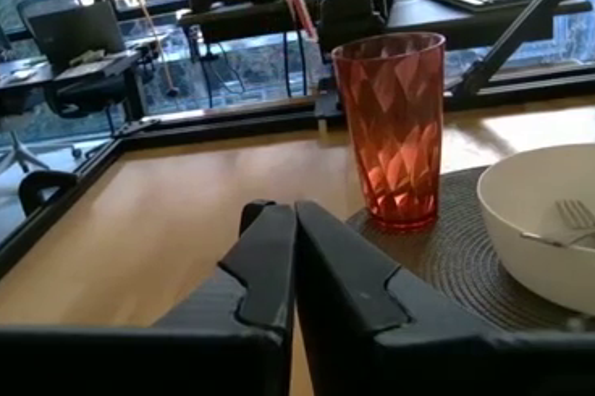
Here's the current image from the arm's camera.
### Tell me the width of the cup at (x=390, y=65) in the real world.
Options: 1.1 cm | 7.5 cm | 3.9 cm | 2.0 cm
7.5 cm

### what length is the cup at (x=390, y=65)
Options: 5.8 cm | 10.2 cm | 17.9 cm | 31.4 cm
17.9 cm

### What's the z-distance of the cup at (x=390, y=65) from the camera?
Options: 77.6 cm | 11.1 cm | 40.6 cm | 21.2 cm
40.6 cm

